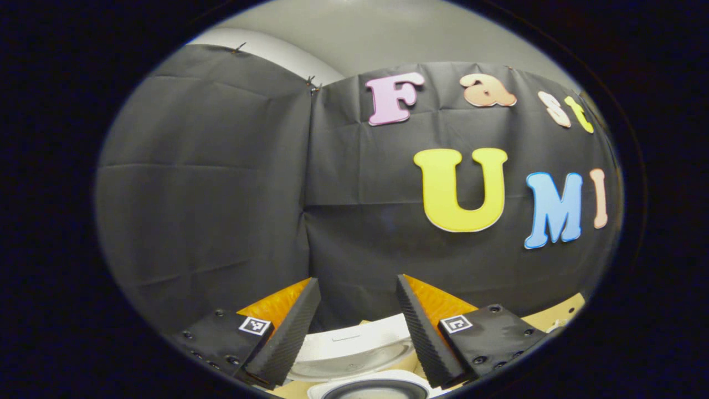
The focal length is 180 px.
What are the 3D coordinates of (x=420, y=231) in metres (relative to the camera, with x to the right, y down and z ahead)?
(0.242, 0.127, 0.615)

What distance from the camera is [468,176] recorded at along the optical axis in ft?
1.792

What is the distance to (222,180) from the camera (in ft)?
1.649

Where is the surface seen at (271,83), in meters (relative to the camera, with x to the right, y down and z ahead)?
(-0.433, -0.686, 0.636)

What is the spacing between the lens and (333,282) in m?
0.760

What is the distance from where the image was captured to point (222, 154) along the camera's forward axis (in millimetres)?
496

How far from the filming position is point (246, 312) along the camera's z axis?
0.076 m

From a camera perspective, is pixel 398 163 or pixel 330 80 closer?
pixel 398 163

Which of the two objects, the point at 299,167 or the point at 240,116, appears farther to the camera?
the point at 299,167

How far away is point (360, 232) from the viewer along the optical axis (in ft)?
2.336

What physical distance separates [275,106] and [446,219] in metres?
0.945

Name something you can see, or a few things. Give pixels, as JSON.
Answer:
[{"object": "raised lid", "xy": [354, 346]}]

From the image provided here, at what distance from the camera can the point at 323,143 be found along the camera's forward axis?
2.699ft

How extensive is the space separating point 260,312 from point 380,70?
45.13 inches

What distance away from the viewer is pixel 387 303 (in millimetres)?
652

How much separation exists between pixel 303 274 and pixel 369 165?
655 mm

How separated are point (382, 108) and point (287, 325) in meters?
0.870

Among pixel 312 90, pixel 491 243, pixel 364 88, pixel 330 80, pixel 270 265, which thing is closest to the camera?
pixel 491 243
